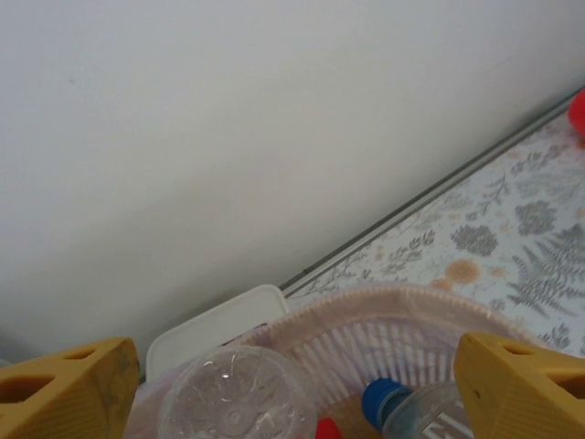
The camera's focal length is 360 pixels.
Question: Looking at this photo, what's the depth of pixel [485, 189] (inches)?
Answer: 22.7

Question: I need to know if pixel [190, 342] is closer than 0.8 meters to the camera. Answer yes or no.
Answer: Yes.

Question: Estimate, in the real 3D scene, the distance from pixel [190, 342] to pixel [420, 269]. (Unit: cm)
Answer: 32.9

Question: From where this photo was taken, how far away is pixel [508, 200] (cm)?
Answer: 54.8

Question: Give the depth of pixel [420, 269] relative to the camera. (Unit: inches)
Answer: 20.3

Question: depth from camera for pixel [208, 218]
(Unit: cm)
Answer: 48.5

